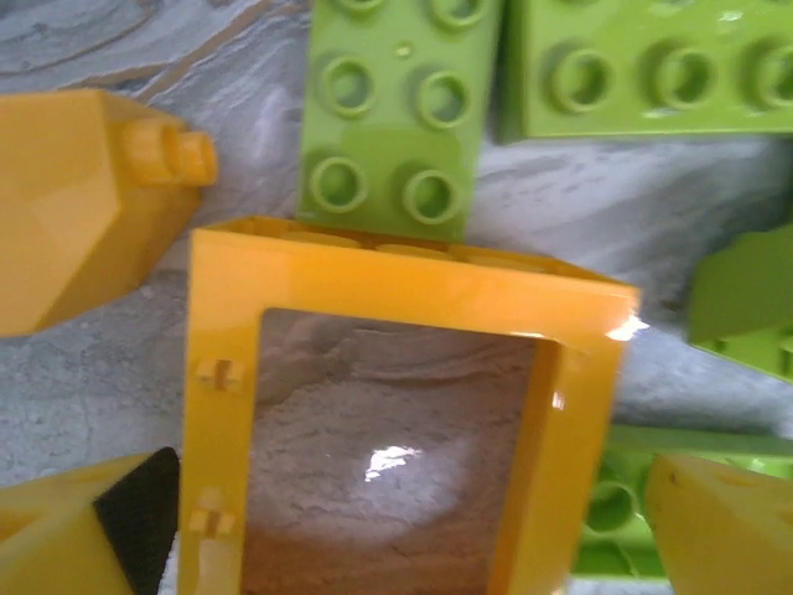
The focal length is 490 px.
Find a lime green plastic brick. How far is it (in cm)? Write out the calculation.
Location: (400, 68)
Opposite edges: (305, 103), (483, 121)
Size in pixels = sqrt((483 - 305)^2 + (121 - 103)^2) = 179 px
Actual size: about 3.1 cm
Distance = focal length * actual size / size in pixels = 490 * 3.1 / 179 = 8.5 cm
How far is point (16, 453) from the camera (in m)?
0.104
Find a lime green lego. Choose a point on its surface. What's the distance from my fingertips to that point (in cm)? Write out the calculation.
Where the fingertips would meet: pixel (409, 481), depth: about 9.3 cm
Lime green lego: pixel (741, 304), depth: about 8.9 cm
Forward = object depth - fingertip depth = 8.9 - 9.3 = -0.4 cm
Right of the fingertips: about 6.1 cm
Down from the fingertips: about -3.4 cm
Straight-line distance = sqrt(forward^2 + right^2 + down^2) = sqrt((-0.4)^2 + 6.1^2 + (-3.4)^2) = 7.0 cm
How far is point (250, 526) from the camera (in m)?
0.111
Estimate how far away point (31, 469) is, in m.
0.105
